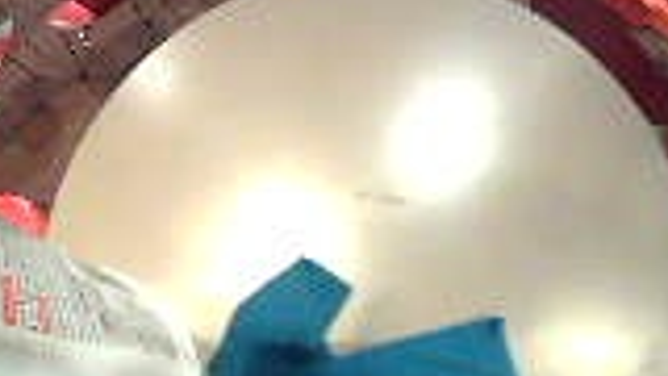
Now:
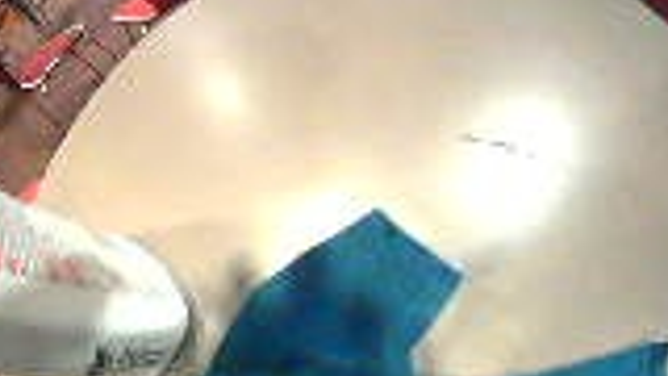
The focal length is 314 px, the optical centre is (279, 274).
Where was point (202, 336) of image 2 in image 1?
[206, 335]
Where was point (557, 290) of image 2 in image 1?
[415, 289]
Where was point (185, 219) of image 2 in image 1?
[182, 260]
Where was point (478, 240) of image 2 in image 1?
[364, 263]
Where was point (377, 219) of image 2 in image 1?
[303, 263]
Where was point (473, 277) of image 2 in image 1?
[361, 286]
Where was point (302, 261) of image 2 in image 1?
[262, 289]
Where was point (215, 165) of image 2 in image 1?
[196, 220]
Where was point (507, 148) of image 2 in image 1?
[387, 199]
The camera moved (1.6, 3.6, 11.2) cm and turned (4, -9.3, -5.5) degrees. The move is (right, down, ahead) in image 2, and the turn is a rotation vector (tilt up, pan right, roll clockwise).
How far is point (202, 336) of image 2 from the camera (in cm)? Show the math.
Same point in image 1: (206, 335)
Lens distortion: small
Without the rotation = (206, 335) rotated by (-4, 9.3, 5.5) degrees = (251, 351)
Shift in x = 251 − 202 = 49 px
Pixels from centre = 251 − 279 = -28 px
Depth = (focal length × move right − pixels from centre × move ahead) / shift = (314 × 1.6 − (-28) × 11.2) / 49 = (502.4 − (-313.6)) / 49 = 816 / 49 = 16.7 cm
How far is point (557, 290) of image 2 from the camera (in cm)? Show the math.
Same point in image 1: (415, 289)
Lens distortion: too large to triangulate
Depth ≈ 12.8 cm
